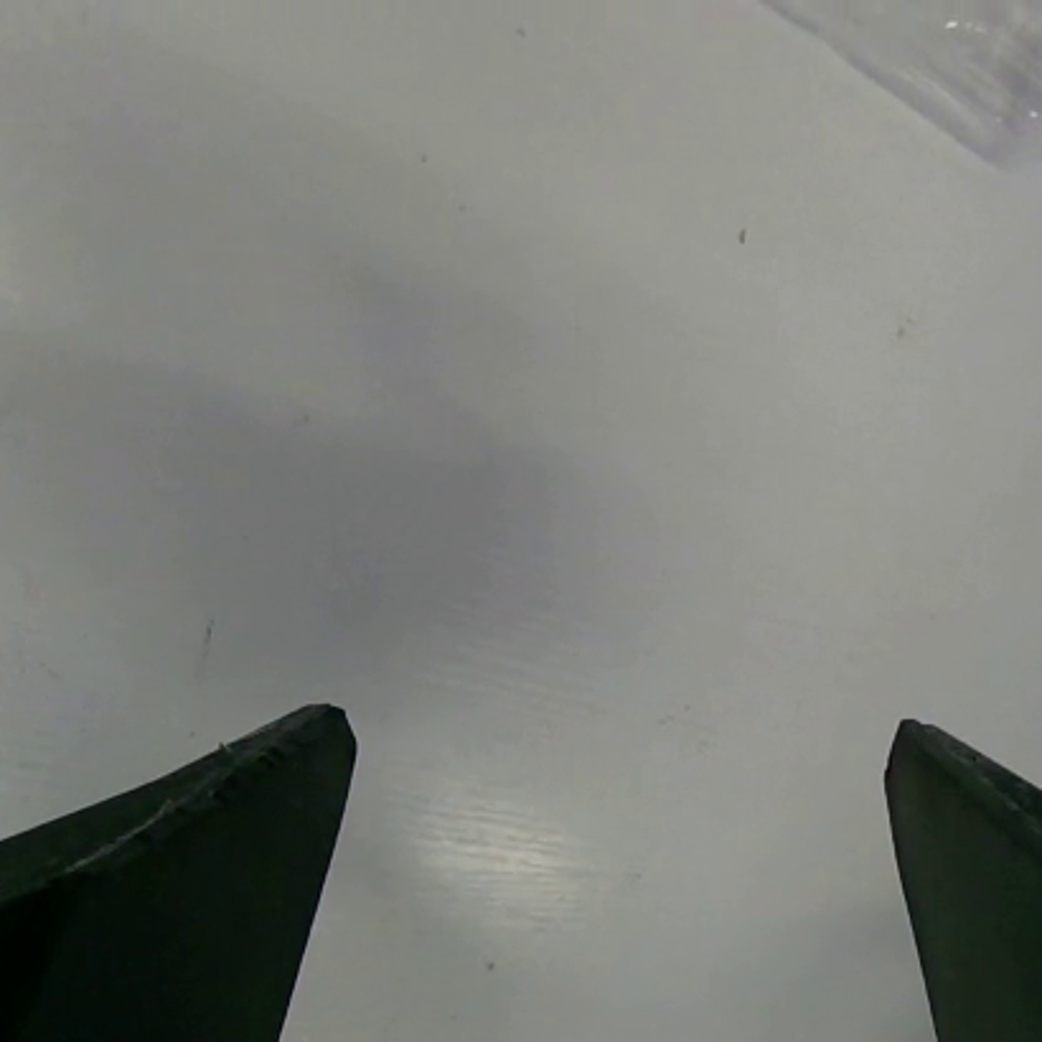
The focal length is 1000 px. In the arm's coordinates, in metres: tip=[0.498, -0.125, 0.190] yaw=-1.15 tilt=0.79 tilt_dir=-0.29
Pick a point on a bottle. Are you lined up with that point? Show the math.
Bottle: pixel (1025, 77)
Spot straight below the gripper: (321, 530)
Offset right in the image ≈ 0.255 m
Offset up in the image ≈ 0.139 m
Image right, in the arm's axes = (cos(yaw), sin(yaw)) = (cos(-1.15), sin(-1.15)) = (0.408, -0.913)
Image up, in the arm's axes = (-sin(yaw), cos(yaw)) = (0.913, 0.408)
Move = offset right · image right + offset up · image up = 0.255 · (0.408, -0.913) + 0.139 · (0.913, 0.408) = (0.231, -0.176) m
Goal = tip + move = (0.498, -0.125) + (0.231, -0.176) = (0.729, -0.301) m
Distance to move = √(0.231² + (-0.176)²) = 0.290 m
Lined up (within 0.02 m)? 0.290 ≥ 0.02, so no
